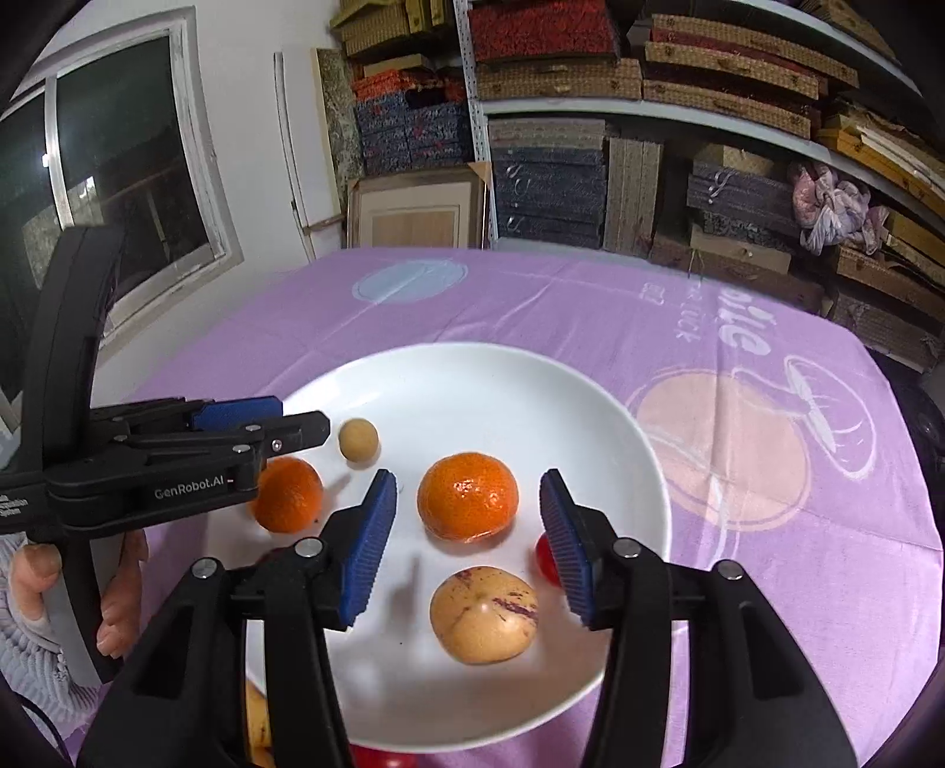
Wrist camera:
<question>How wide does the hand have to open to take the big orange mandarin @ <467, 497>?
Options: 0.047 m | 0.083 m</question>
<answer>0.047 m</answer>
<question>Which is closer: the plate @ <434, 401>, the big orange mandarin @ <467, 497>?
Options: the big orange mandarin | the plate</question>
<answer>the big orange mandarin</answer>
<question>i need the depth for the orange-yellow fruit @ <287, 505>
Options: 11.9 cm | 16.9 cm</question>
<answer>16.9 cm</answer>
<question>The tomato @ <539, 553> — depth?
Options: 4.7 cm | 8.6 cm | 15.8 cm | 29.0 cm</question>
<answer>15.8 cm</answer>
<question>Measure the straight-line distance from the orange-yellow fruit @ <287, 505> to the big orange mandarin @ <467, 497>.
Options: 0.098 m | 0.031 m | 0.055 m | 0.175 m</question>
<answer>0.098 m</answer>
